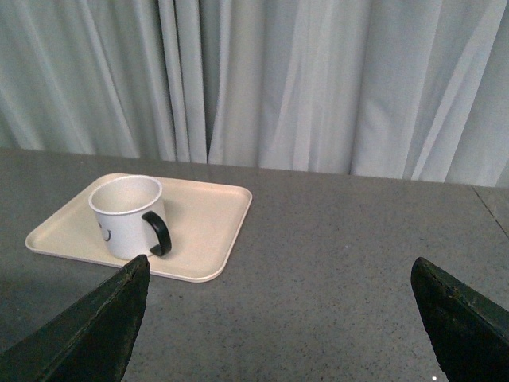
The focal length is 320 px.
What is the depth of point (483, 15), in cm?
42.9
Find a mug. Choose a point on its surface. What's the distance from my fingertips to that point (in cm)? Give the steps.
Where the fingertips would meet: pixel (279, 266), depth ≈ 10.0 cm
Mug: pixel (140, 224), depth ≈ 41.4 cm
Ahead = object depth − fingertip depth = 41.4 − 10.0 = 31.4 cm
Right of the fingertips ≈ -15.7 cm
Down from the fingertips ≈ 1.7 cm
Distance = √(ahead² + right² + down²) = √(31.4² + (-15.7)² + 1.7²) = 35.1 cm
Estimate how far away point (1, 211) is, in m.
0.548
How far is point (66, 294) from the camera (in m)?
0.395
